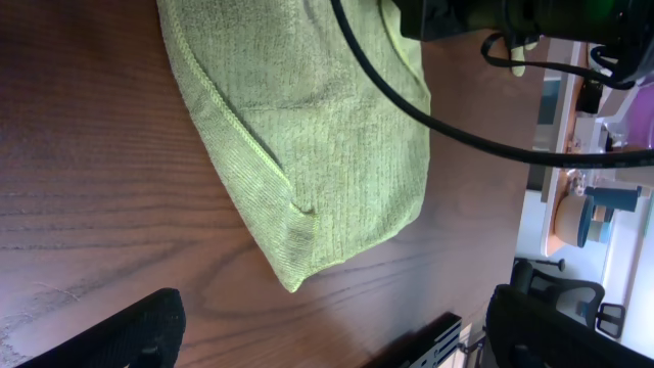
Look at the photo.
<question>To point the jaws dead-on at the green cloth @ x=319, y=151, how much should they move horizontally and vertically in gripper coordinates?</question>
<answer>0.9 centimeters left, 2.8 centimeters down.</answer>
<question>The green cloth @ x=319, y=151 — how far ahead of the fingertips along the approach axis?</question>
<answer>19.9 centimeters.</answer>
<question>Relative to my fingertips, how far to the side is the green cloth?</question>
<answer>0.9 centimeters left.</answer>
